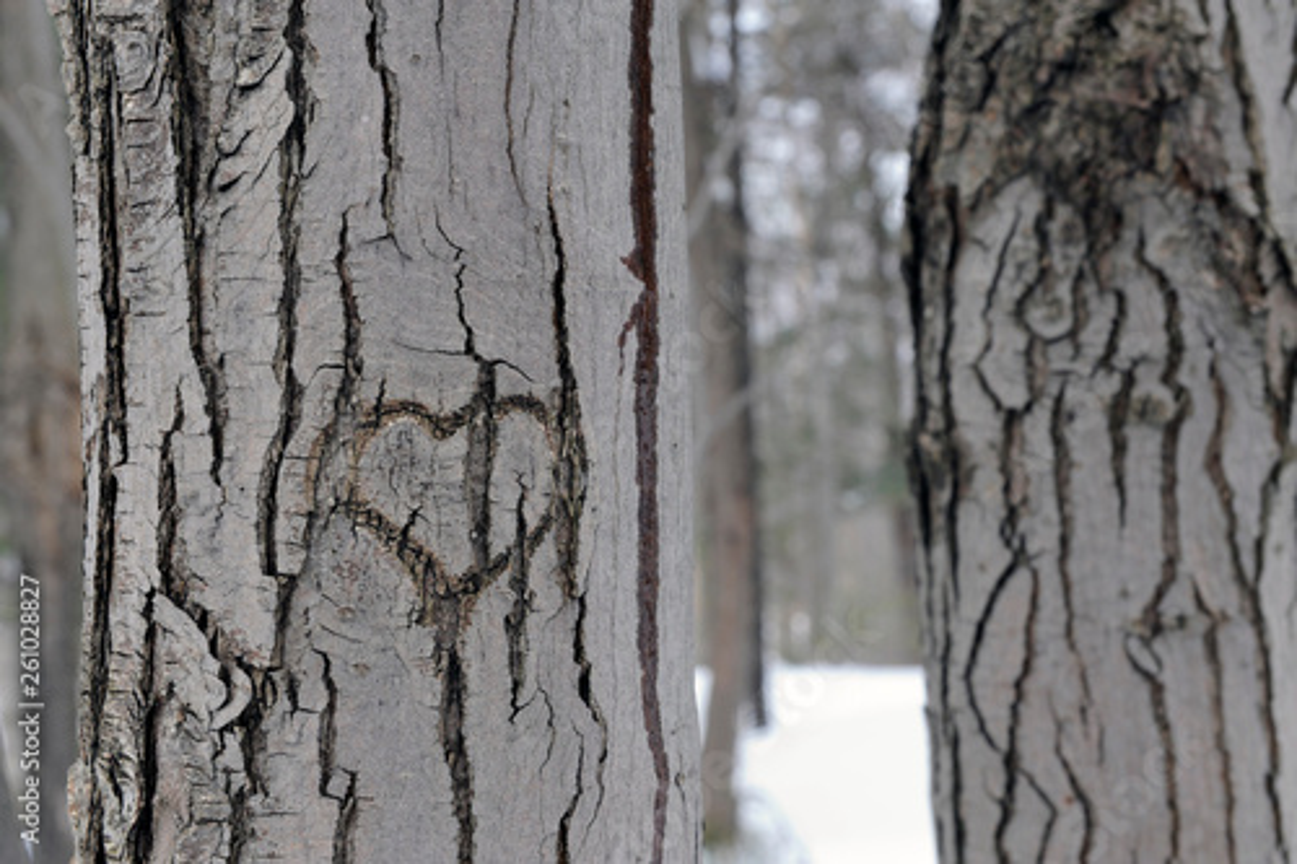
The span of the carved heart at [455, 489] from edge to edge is 11 centimeters.
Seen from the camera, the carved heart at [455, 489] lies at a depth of 94 centimeters.
